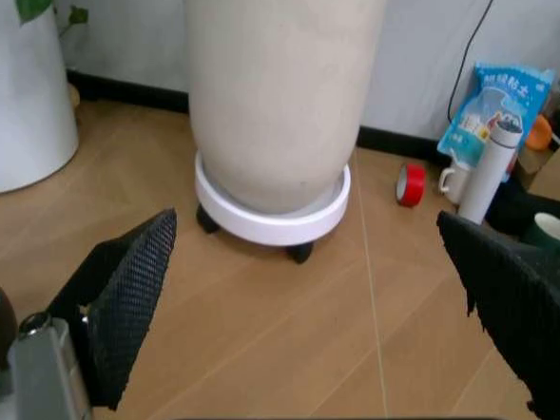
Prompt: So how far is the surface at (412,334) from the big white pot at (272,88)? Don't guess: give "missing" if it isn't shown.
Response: 0.466 metres

